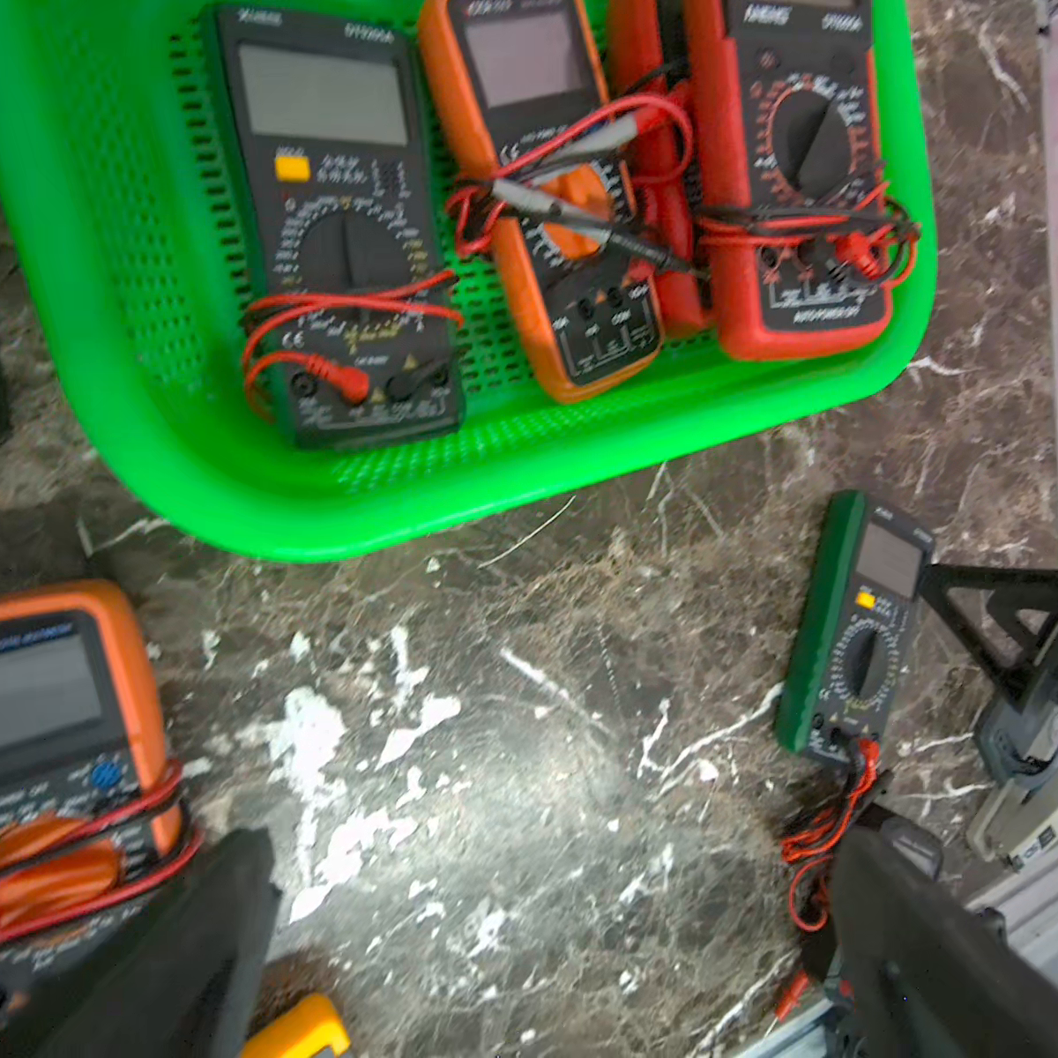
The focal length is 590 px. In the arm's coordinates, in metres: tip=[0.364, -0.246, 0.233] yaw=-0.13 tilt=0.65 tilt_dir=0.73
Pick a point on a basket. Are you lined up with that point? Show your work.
Basket: at (111, 301)
Where the gripper would land if lowered straight down: (356, 641)
Gap right in the image ≈ -0.081 m
Gap up in the image ≈ 0.113 m
Image right, in the arm's axes = (cos(yaw), sin(yaw)) = (cos(-0.13), sin(-0.13)) = (0.992, -0.130)
Image up, in the arm's axes = (-sin(yaw), cos(yaw)) = (0.130, 0.992)
Move = gap right × image right + gap up × image up = -0.081 × (0.992, -0.130) + 0.113 × (0.130, 0.992) = (-0.066, 0.123) m
Target = tip + move = (0.364, -0.246) + (-0.066, 0.123) = (0.298, -0.123) m
Distance to move = √((-0.066)² + 0.123²) = 0.140 m
Lined up (within 0.02 m)? 0.140 ≥ 0.02, so no
